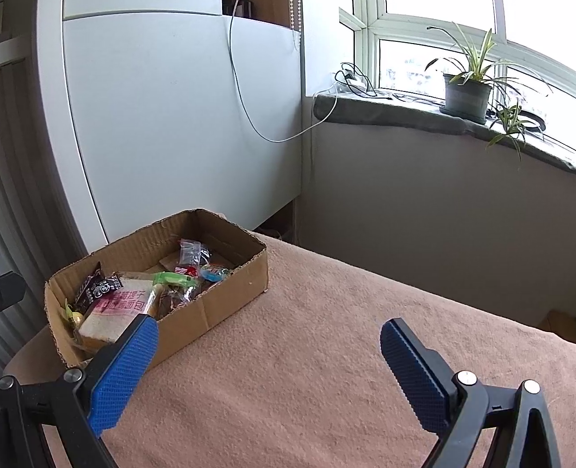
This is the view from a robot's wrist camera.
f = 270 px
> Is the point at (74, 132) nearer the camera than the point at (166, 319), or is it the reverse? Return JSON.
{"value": "point at (166, 319)"}
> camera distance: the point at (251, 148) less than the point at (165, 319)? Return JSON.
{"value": false}
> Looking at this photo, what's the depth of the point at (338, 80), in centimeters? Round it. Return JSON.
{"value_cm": 88}
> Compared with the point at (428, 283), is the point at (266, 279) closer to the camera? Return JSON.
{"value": true}
